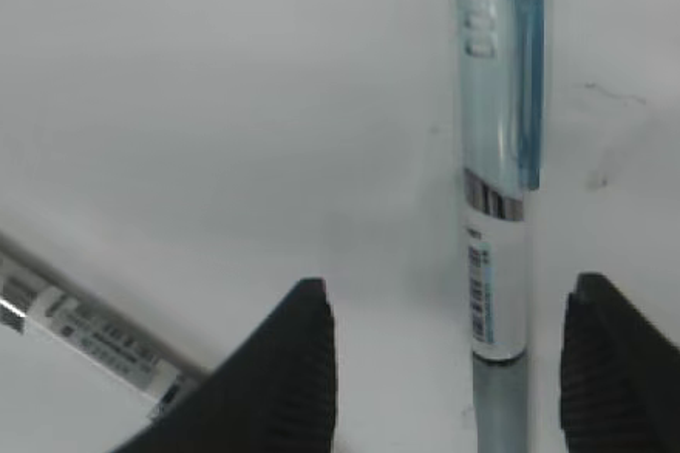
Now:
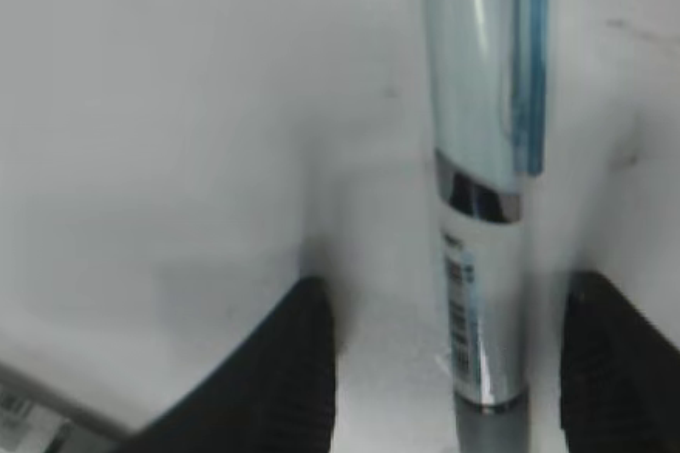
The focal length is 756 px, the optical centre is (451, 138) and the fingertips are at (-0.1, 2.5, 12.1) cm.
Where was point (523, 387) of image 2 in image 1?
[524, 347]
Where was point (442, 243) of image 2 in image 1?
[466, 234]
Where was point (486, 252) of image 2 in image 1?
[498, 241]
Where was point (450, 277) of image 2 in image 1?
[471, 259]
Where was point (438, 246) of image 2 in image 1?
[463, 236]
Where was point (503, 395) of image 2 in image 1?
[508, 352]
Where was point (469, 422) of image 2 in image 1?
[481, 375]
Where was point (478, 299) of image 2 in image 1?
[491, 276]
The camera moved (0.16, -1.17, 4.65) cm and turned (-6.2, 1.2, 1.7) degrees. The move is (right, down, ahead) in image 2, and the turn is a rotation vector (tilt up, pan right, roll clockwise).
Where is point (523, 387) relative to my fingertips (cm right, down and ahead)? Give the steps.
Same point in image 1: (524, 347)
Lens distortion: small
With the camera's turn undone = (524, 347) rotated by (6.2, -1.2, -1.7) degrees = (511, 259)
Parallax in y = 259 - 387 = -128 px
Pixels from centre = 259 - 138 = 121 px
Depth = (focal length * move down - pixels from centre * move ahead) / parallax = (756 * (-1.17) - 121 * 4.65) / (-128) = (-884.52 - 562.65) / (-128) = -1447.17 / (-128) = 11.3 cm
Right of the camera = (x - centre x) * depth / focal length = (523 - 451) * 11.3 / 756 = 1.1 cm
Down from the camera = (y - centre y) * depth / focal length = (387 - 138) * 11.3 / 756 = 3.7 cm
Offset = (right, down, depth) - fingertips = (1.1, 3.7, 11.3) - (-0.1, 2.5, 12.1) = (1.2, 1.2, -0.8) cm
Between the fingers? yes
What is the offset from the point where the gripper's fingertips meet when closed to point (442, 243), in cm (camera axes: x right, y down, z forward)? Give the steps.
Same point in image 1: (466, 234)
Lens distortion: small
With the camera's turn undone = (466, 234) rotated by (6.2, -1.2, -1.7) degrees = (452, 151)
Parallax in y = 151 - 243 = -92 px
Pixels from centre = 151 - 138 = 13 px
Depth = (focal length * move down - pixels from centre * move ahead) / parallax = (756 * (-1.17) - 13 * 4.65) / (-92) = (-884.52 - 60.45) / (-92) = -944.97 / (-92) = 10.3 cm
Right of the camera = (x - centre x) * depth / focal length = (442 - 451) * 10.3 / 756 = -0.1 cm
Down from the camera = (y - centre y) * depth / focal length = (243 - 138) * 10.3 / 756 = 1.4 cm
Offset = (right, down, depth) - fingertips = (-0.1, 1.4, 10.3) - (-0.1, 2.5, 12.1) = (0.0, -1.1, -1.8) cm
Between the fingers? maybe
